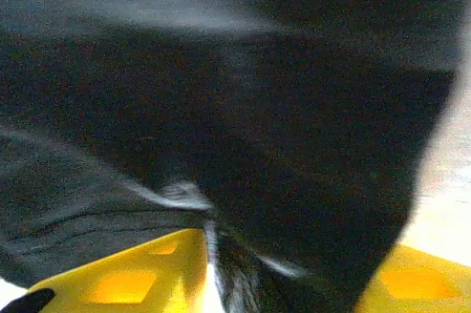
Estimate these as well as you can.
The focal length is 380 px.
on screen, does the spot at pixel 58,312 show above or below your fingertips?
below
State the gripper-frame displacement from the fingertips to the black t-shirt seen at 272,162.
1 mm to the right, 29 mm up and 5 mm back
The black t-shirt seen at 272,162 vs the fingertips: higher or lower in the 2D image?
higher
